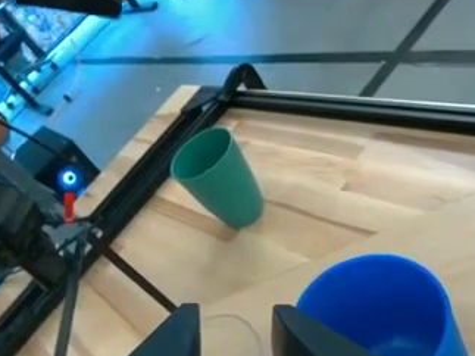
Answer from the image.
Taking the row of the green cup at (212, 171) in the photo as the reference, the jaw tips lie below it.
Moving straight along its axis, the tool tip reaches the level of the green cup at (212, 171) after 15.4 inches.
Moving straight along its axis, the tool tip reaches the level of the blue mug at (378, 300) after 6.6 inches.
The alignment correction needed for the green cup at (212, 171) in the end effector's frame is 0.1 inches left and 1.9 inches down.
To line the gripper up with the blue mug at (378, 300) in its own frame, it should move 3.8 inches right and 3.2 inches down.
